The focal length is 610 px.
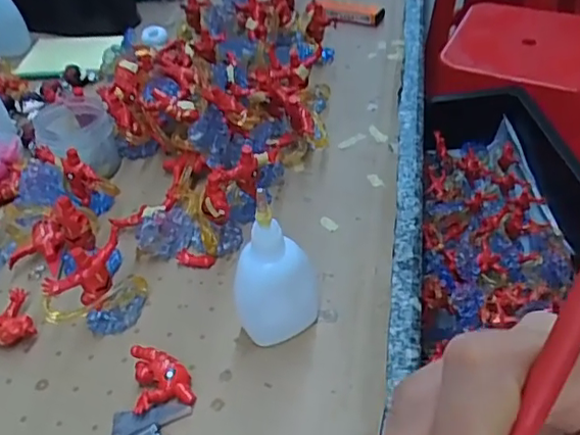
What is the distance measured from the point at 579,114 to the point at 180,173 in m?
0.78

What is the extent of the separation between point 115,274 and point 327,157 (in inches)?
6.92

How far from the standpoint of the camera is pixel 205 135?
17.27 inches

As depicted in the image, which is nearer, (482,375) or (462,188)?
(482,375)

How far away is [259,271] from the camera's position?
11.97 inches

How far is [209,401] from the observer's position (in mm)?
316

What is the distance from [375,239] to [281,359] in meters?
0.11

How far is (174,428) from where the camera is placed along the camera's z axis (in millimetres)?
306

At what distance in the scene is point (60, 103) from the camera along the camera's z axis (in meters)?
0.49

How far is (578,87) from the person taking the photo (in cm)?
96.2

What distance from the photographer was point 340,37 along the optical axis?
603 mm

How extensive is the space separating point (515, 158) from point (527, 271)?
0.17 metres

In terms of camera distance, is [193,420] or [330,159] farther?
[330,159]

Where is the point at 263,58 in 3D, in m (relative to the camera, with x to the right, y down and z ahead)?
(-0.022, -0.133, 0.509)

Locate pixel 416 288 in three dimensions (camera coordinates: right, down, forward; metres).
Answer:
(0.078, 0.044, 0.372)

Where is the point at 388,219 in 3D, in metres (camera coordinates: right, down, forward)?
(0.067, 0.001, 0.411)

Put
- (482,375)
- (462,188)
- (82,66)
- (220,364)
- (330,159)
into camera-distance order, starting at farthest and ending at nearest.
(462,188)
(82,66)
(330,159)
(220,364)
(482,375)

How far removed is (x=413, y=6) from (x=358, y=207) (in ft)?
1.16

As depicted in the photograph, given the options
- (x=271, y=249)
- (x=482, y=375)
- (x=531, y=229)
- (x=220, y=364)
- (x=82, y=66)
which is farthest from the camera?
(x=531, y=229)

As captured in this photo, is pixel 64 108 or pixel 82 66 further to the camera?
pixel 82 66

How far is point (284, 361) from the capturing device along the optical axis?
332mm

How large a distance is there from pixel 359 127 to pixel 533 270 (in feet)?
0.98

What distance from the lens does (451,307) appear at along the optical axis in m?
0.59
